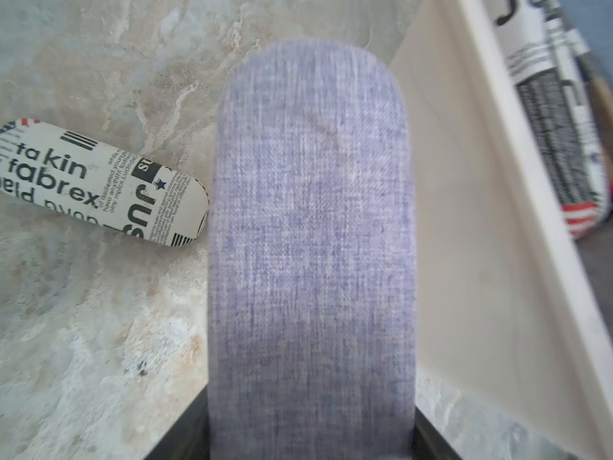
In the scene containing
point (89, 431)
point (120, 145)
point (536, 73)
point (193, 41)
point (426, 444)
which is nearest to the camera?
point (426, 444)

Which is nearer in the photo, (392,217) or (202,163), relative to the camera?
(392,217)

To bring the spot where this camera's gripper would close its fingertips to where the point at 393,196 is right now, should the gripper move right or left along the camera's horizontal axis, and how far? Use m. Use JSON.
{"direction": "right", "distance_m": 0.024}

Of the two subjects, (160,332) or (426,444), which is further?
(160,332)

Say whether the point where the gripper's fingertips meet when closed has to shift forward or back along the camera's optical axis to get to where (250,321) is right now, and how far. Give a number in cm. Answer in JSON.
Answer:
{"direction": "back", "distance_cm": 2.5}

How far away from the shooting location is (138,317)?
0.211 metres

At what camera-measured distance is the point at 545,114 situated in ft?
0.483

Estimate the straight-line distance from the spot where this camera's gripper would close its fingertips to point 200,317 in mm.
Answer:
161

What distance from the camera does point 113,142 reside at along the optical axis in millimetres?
231

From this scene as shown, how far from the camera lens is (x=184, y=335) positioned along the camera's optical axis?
0.217 metres

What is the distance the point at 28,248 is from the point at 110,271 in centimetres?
6.1

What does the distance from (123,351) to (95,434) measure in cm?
5.8

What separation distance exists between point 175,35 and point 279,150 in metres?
0.285

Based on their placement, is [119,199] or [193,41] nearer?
[119,199]

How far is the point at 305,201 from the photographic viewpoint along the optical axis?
69mm

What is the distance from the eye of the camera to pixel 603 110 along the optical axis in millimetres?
155

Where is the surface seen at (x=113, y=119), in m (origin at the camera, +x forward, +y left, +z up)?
(0.236, 0.177, 0.094)

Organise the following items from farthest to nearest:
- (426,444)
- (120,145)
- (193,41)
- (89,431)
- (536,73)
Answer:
(193,41) → (120,145) → (89,431) → (536,73) → (426,444)

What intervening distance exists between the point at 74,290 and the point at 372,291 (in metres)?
0.247

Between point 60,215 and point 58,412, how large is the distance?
144 mm

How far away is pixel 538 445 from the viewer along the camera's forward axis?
0.291m

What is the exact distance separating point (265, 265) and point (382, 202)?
3.4 cm

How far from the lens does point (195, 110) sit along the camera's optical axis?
25.7 cm

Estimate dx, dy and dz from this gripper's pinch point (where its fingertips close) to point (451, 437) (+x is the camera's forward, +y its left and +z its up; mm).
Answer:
(171, -155, -150)

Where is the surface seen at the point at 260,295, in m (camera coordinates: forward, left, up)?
(0.068, 0.012, -0.017)

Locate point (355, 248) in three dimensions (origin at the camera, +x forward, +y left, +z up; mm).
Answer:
(69, -13, -5)

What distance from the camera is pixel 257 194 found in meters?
0.068
